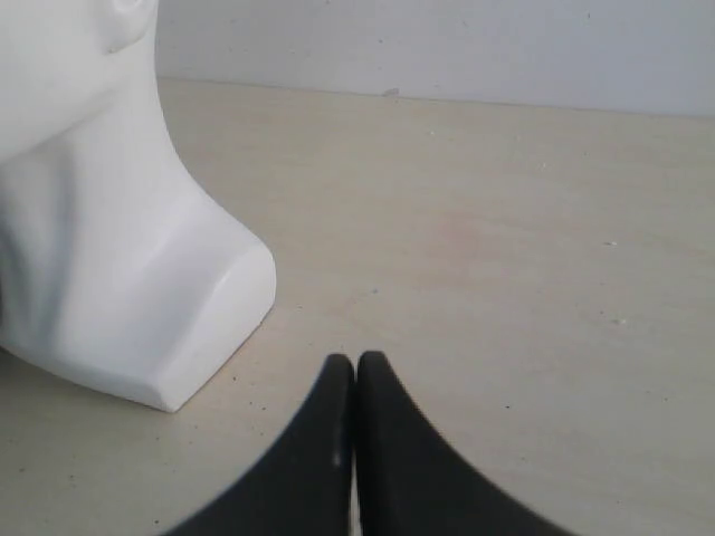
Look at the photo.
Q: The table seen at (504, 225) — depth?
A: The table seen at (504, 225) appears at a camera distance of 18.1 inches.
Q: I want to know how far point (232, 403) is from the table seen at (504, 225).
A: The straight-line distance between point (232, 403) and the table seen at (504, 225) is 10.2 inches.
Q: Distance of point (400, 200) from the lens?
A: Measured from the camera, point (400, 200) is 19.6 inches away.
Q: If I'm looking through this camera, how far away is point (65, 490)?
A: From the viewpoint of this photo, point (65, 490) is 11.5 inches away.
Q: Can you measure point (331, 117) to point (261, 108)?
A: The estimated distance from point (261, 108) to point (331, 117) is 3.8 inches.
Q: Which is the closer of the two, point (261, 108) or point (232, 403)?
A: Of point (232, 403) and point (261, 108), the one nearer the lens is point (232, 403).
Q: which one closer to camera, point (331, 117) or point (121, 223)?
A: In the comparison between point (331, 117) and point (121, 223), the closer to the camera is point (121, 223).
